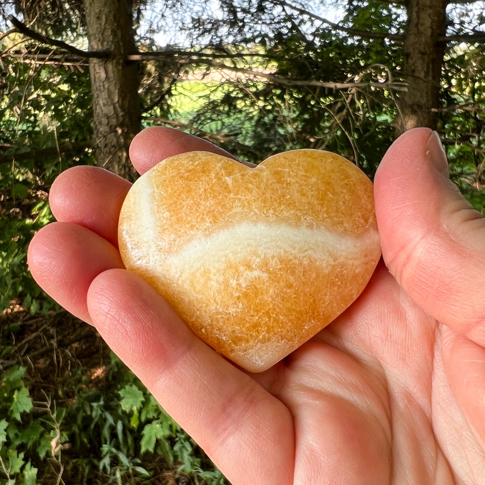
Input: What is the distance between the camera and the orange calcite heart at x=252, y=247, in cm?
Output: 15.1cm.
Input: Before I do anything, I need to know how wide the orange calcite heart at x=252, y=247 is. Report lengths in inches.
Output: 2.4in.
